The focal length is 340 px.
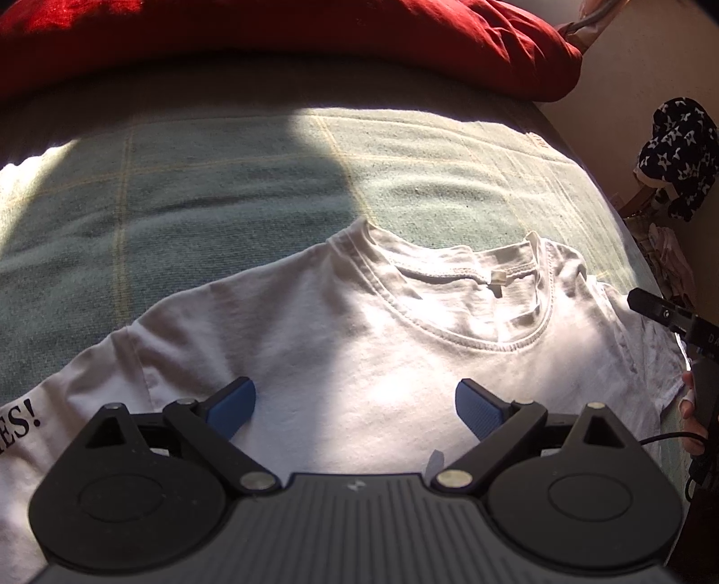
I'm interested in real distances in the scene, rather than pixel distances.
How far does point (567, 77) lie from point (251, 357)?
82.8 centimetres

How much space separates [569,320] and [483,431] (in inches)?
7.34

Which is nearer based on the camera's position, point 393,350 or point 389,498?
point 389,498

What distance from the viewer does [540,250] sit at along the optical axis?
0.846 feet

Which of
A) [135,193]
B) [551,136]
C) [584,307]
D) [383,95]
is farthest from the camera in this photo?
[551,136]

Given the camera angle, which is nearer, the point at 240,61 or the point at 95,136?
the point at 95,136

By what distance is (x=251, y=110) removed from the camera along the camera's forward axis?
23.8cm

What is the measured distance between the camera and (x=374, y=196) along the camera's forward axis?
23.0 cm

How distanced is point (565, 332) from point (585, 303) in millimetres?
65

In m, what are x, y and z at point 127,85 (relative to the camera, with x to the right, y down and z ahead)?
(-0.216, -0.206, 0.209)

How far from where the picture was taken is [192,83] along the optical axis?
23.4cm

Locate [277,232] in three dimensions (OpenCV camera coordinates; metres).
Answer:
(-0.046, -0.042, 0.192)

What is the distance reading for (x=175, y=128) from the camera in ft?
0.672

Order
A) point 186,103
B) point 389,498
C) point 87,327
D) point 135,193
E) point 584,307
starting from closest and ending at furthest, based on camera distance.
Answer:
1. point 389,498
2. point 87,327
3. point 135,193
4. point 186,103
5. point 584,307

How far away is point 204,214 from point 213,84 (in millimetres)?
165

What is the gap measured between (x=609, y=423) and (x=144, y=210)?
24.3 cm

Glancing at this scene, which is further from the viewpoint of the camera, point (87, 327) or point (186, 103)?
point (186, 103)

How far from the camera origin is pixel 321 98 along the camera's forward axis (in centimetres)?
27.6

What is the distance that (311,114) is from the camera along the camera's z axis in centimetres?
25.8

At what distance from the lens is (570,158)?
498 millimetres

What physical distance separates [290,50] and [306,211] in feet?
0.785

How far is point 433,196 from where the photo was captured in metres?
0.255

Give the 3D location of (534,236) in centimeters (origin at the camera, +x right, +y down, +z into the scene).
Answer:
(15.9, -5.9, 26.3)
